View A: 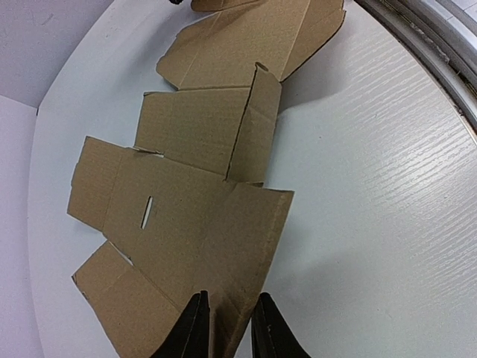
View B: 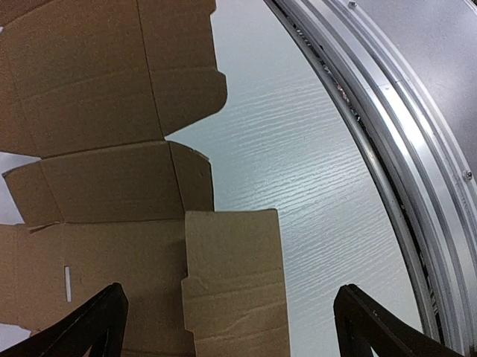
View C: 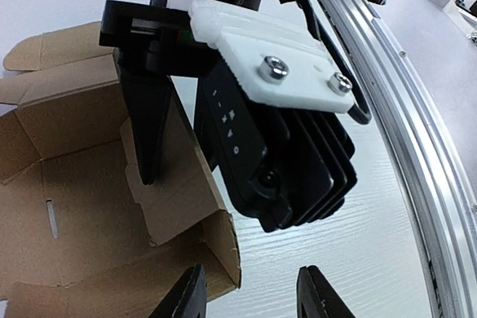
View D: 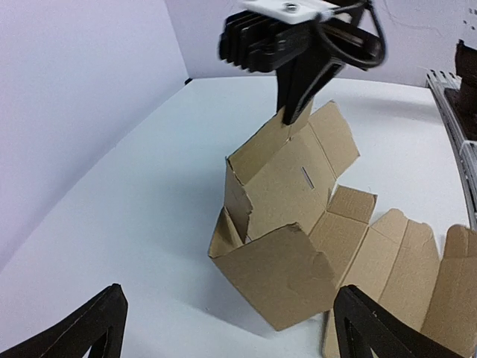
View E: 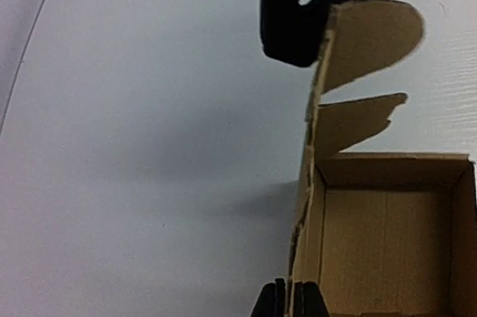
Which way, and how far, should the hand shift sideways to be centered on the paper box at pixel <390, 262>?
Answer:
Right 0.073 m.
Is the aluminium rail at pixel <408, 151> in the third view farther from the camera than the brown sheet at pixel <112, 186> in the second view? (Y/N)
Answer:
Y.
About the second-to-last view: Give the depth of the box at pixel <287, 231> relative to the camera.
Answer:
0.149 m.
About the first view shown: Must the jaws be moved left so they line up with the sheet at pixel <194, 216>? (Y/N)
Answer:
Y.
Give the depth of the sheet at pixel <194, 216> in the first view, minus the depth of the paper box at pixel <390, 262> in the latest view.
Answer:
-0.081 m.
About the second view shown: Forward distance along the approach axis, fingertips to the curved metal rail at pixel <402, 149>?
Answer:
0.122 m.
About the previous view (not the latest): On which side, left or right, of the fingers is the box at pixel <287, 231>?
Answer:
Right.
